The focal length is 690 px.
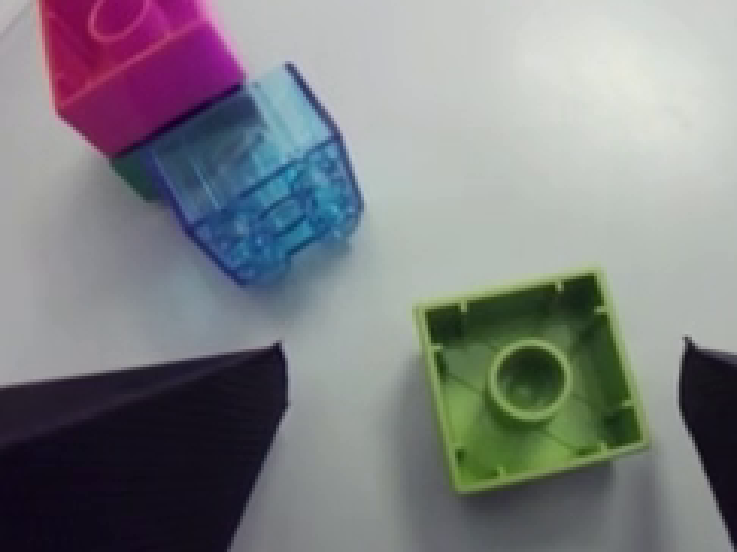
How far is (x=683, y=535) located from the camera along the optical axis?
11.4 cm

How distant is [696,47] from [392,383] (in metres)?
0.10

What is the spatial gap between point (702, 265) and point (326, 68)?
9.5 cm

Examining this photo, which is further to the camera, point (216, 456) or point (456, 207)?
point (456, 207)

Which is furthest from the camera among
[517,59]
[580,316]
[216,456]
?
[517,59]

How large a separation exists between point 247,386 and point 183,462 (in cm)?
2.2

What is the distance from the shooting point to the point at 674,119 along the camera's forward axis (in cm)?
13.9

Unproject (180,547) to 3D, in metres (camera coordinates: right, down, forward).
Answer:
(-0.026, 0.037, 0.086)

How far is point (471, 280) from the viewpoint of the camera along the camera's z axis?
13.5 cm

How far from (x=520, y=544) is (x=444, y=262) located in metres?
0.06

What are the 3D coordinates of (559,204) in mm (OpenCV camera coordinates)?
(39, -14, 137)

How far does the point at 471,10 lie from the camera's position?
15.5 cm

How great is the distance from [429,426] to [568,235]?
4.7 cm

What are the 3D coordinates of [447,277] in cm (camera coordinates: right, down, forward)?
(1.6, 0.0, 13.6)

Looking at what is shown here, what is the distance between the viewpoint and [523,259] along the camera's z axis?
0.442 ft

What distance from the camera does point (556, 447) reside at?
0.12 metres

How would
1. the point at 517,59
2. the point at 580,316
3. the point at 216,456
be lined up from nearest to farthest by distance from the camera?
the point at 216,456, the point at 580,316, the point at 517,59

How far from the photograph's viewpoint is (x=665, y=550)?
114 mm

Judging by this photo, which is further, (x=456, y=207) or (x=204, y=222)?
(x=456, y=207)

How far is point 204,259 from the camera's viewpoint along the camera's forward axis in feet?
0.47

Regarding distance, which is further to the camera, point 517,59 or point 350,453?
point 517,59

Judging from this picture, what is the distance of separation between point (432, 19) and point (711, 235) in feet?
0.27

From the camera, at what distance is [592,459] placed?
106 mm
